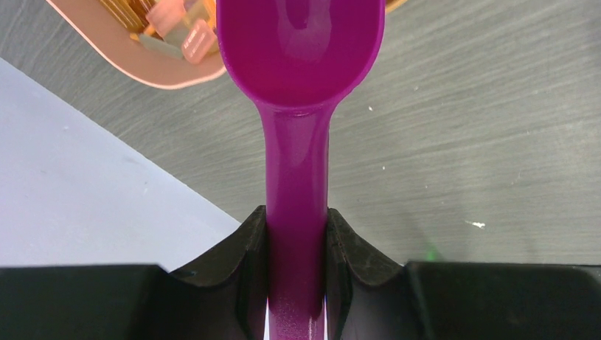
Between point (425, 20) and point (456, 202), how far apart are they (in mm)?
192

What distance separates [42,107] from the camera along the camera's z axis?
385mm

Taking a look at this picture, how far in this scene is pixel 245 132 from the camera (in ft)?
0.988

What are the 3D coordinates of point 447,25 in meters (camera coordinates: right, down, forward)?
(0.080, -0.079, 0.173)

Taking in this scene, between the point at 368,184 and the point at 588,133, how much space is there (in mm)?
170

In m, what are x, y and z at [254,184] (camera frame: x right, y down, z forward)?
(-0.055, 0.018, 0.383)

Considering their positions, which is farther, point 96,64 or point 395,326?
point 96,64

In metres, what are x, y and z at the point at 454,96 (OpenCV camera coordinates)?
(0.101, -0.049, 0.209)

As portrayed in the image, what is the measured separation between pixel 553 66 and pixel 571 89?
2.2cm

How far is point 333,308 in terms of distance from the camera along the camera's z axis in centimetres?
8.4

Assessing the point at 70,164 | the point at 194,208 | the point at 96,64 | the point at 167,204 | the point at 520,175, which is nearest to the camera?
the point at 520,175

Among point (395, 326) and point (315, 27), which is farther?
point (315, 27)

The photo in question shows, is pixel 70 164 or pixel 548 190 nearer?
pixel 548 190

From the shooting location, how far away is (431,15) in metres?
0.171

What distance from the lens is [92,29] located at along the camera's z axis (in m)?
0.192

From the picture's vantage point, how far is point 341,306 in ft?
0.225

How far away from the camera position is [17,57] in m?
0.297

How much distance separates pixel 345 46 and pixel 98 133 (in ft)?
1.427

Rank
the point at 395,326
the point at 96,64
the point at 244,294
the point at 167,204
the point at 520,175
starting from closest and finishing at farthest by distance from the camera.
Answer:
the point at 395,326
the point at 244,294
the point at 520,175
the point at 96,64
the point at 167,204

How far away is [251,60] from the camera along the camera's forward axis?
101mm

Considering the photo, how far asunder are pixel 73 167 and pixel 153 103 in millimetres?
192

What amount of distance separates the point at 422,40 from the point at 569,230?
9.84 inches

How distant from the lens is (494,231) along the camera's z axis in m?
0.330
